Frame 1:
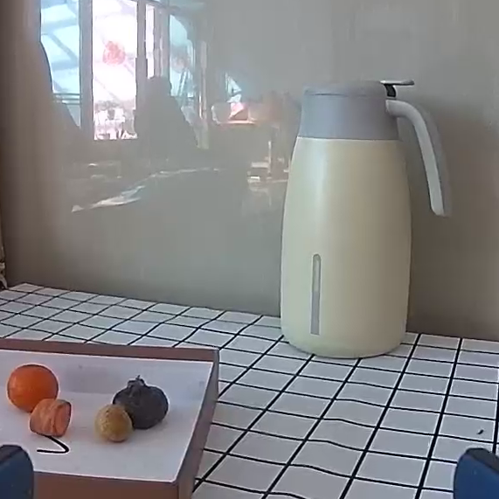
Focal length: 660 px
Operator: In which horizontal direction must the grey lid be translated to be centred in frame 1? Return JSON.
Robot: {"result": "left"}
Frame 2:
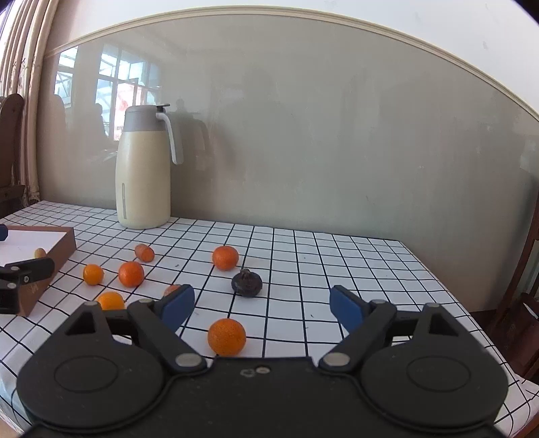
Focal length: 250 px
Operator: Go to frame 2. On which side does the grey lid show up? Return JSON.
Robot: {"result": "left"}
